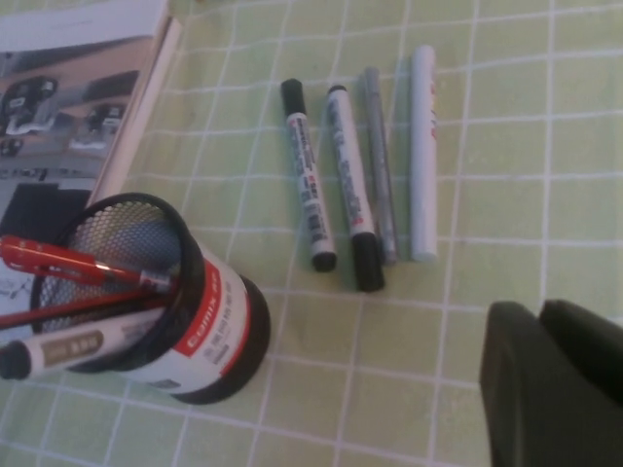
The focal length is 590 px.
1. Reading the photo left to right like a line of English text, do you come to the pen holder at pixel (x=201, y=350) after or before the photo's centre?
Before.
2. Moving the pen holder at pixel (x=201, y=350) the greatest distance sideways to touch a side border, which border, right or left, would it touch?
Right.
